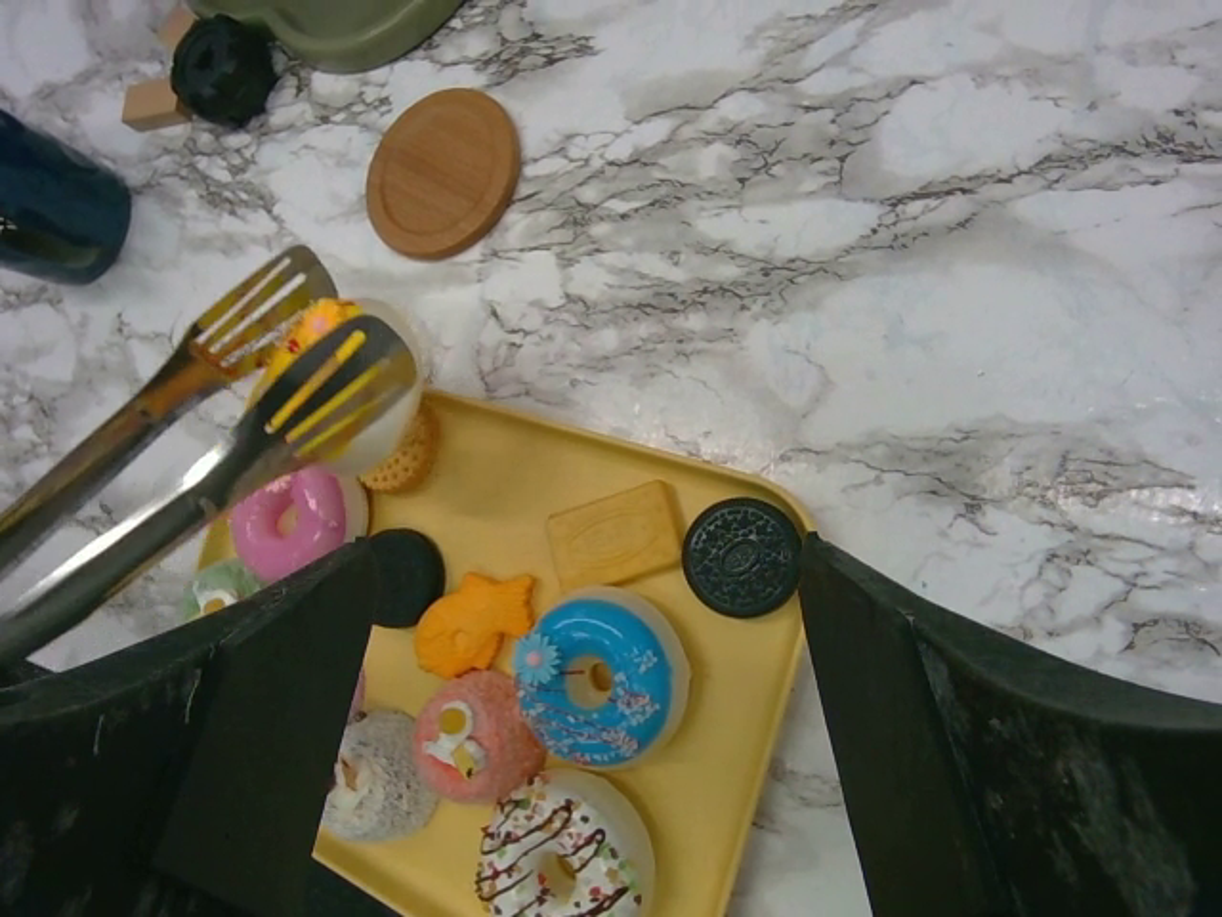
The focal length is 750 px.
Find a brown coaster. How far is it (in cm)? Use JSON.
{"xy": [447, 161], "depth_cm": 37.6}
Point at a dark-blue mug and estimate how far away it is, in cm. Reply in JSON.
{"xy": [65, 209], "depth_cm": 44.1}
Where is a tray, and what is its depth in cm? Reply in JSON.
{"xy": [510, 469], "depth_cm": 34.0}
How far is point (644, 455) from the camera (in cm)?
31.1
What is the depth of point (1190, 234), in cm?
25.5
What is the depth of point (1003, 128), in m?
0.28
